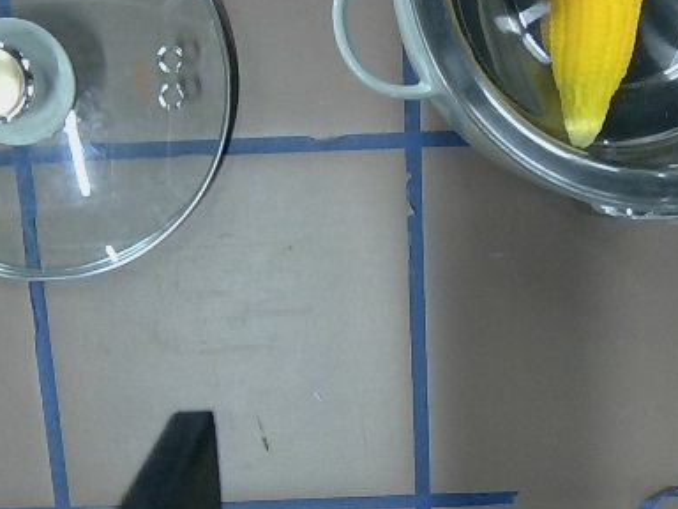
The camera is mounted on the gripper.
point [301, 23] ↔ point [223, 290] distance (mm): 171
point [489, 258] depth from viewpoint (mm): 511
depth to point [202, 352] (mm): 538
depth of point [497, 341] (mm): 522
